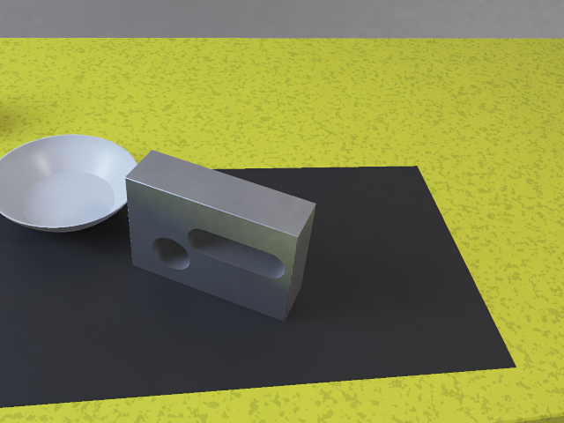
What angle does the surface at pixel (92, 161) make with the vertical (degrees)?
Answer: 45
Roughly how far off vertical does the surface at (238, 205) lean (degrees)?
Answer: 90
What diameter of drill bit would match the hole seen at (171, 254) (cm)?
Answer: 4
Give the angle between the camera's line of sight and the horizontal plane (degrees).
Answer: 42
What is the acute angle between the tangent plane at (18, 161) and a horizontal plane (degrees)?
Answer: 52
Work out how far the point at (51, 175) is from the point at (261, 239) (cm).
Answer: 30
